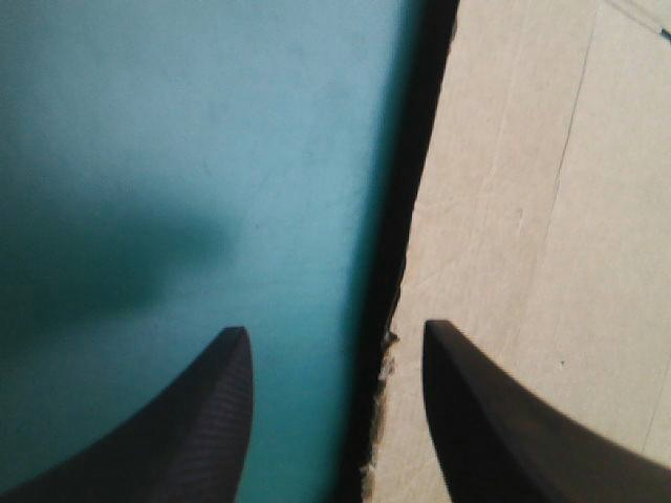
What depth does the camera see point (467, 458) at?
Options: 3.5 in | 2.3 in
3.5 in
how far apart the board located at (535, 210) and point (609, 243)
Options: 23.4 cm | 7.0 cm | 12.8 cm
7.0 cm
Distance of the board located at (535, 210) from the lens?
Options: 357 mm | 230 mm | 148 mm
230 mm
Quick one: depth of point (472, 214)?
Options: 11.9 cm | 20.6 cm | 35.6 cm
20.6 cm
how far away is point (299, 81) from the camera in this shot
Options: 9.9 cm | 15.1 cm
15.1 cm
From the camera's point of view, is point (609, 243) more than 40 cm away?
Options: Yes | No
No
